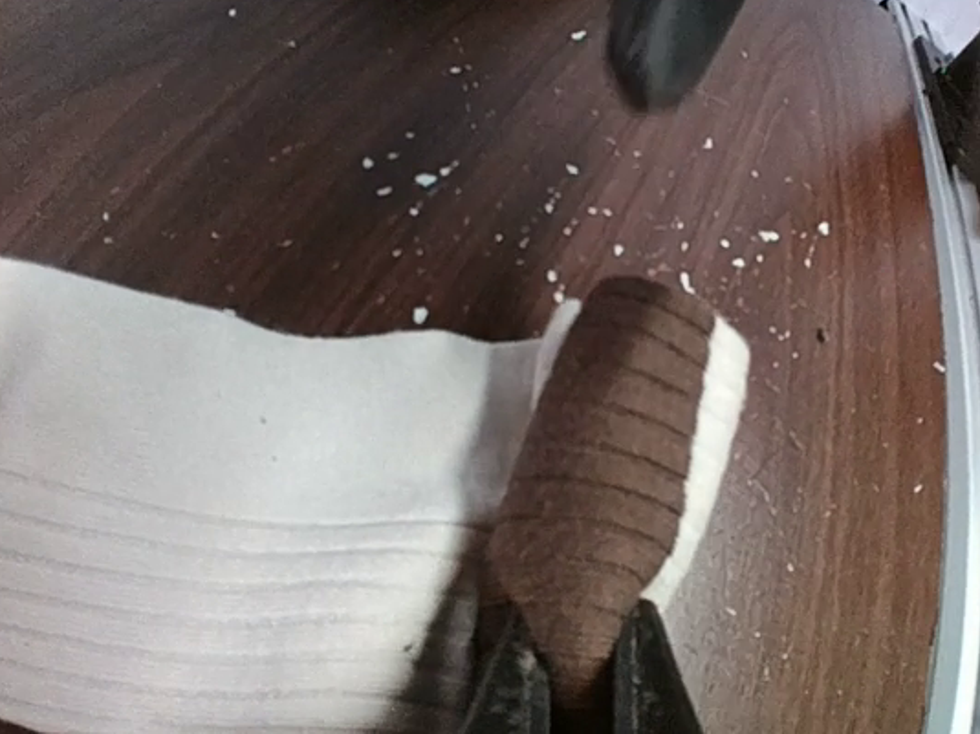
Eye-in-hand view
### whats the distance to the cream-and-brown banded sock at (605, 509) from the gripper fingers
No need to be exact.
approx. 24 millimetres

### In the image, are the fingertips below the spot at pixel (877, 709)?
no

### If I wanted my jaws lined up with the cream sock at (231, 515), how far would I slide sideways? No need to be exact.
left 59 millimetres

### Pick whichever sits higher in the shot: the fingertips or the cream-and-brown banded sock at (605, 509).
the cream-and-brown banded sock at (605, 509)

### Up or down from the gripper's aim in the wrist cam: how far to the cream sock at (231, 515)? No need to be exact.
up 18 millimetres

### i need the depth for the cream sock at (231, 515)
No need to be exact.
approx. 89 millimetres

